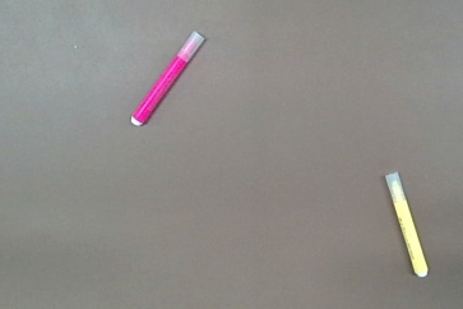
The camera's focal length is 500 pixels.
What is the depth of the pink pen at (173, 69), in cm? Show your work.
True span ≈ 13.2 cm
Edge pixels: (135, 124), (199, 34)
Span in pixels = √((199 − 135)² + (124 − 34)²) = 110 px
Depth = focal length × true span / span in pixels = 500 × 13.2 / 110 = 60.0 cm
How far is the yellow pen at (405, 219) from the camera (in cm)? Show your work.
True span ≈ 13.3 cm
Edge pixels: (391, 174), (423, 276)
Span in pixels = √((423 − 391)² + (276 − 174)²) = 107 px
Depth = focal length × true span / span in pixels = 500 × 13.3 / 107 = 62.1 cm
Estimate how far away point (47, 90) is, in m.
0.601
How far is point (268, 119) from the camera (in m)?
0.594
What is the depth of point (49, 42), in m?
0.596
